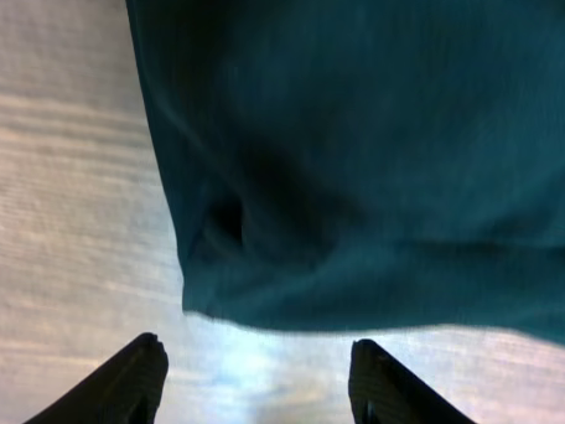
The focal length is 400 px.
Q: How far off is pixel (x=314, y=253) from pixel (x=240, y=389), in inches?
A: Roughly 5.2 in.
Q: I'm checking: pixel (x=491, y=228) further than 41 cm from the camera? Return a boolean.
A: False
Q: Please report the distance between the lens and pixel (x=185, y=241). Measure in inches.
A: Roughly 6.8 in.
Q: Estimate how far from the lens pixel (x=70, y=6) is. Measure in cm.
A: Roughly 12.1 cm.
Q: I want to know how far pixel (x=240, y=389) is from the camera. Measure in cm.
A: Roughly 24.9 cm.
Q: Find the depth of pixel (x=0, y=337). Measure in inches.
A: Roughly 9.1 in.
